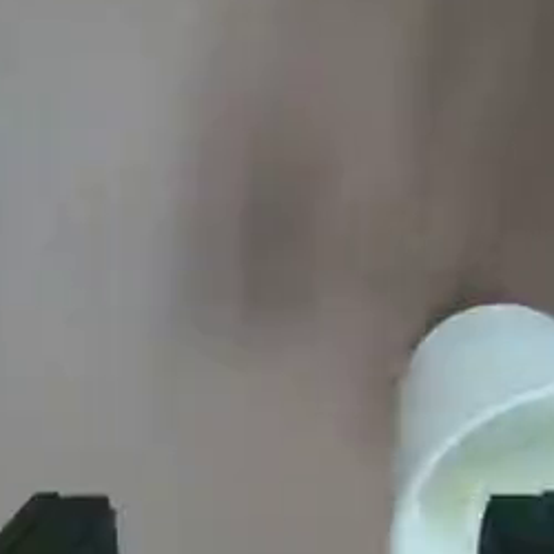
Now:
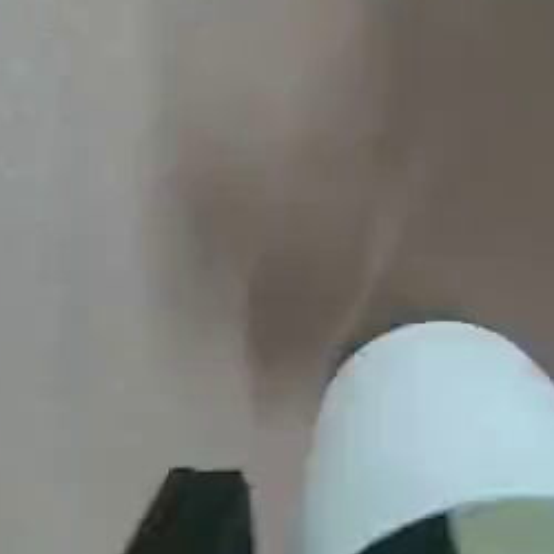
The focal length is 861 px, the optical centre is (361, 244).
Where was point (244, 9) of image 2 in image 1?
[378, 50]
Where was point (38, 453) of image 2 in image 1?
[173, 395]
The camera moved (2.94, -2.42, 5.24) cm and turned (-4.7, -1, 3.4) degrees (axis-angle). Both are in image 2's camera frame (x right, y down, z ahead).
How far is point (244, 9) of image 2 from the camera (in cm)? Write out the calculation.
In image 1: (378, 50)
Lens distortion: small
With the camera's turn undone = (378, 50) rotated by (4.7, 1, -3.4) degrees = (380, -27)
Parallax in x = 380 - 244 = 136 px
Pixels from centre = 380 - 361 = 19 px
Depth = (focal length * move right - pixels from centre * move ahead) / parallax = (861 * 2.94 - 19 * 5.24) / 136 = (2531.34 - 99.56) / 136 = 2431.78 / 136 = 17.9 cm
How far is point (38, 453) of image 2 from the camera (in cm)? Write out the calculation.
In image 1: (173, 395)
Lens distortion: small
With the camera's turn undone = (173, 395) rotated by (4.7, 1, -3.4) degrees = (198, 333)
Parallax in x = 198 - 38 = 160 px
Pixels from centre = 198 - 361 = -163 px
Depth = (focal length * move right - pixels from centre * move ahead) / parallax = (861 * 2.94 - (-163) * 5.24) / 160 = (2531.34 - (-854.12)) / 160 = 3385.46 / 160 = 21.2 cm
